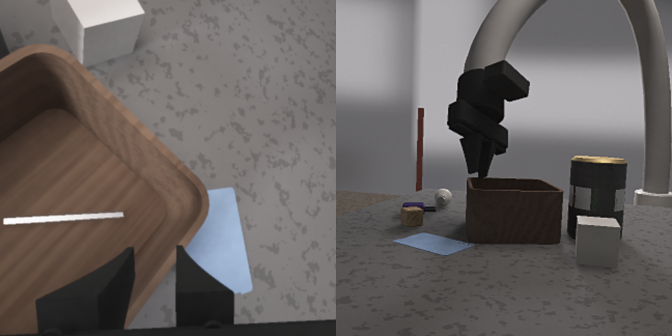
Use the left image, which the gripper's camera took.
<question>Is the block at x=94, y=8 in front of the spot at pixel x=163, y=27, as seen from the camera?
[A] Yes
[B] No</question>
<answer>A</answer>
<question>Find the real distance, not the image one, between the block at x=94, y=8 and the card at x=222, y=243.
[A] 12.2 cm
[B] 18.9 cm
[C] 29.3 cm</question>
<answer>B</answer>
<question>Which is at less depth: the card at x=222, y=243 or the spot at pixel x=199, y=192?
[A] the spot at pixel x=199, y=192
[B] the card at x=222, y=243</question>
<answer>A</answer>
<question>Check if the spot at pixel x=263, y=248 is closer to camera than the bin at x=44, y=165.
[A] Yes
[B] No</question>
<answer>B</answer>
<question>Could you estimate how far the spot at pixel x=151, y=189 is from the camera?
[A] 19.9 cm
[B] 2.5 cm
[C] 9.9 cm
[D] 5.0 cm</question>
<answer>A</answer>
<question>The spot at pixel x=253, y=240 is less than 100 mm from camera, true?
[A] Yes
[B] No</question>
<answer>B</answer>
